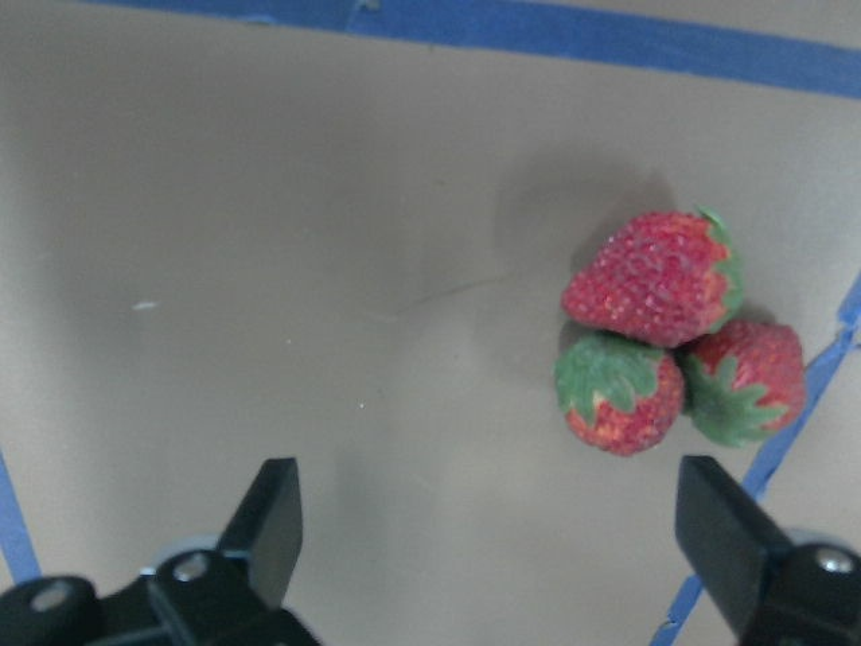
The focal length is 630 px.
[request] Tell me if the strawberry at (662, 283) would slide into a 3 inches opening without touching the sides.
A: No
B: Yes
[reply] B
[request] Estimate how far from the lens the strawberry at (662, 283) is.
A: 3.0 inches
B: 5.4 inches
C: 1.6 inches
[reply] B
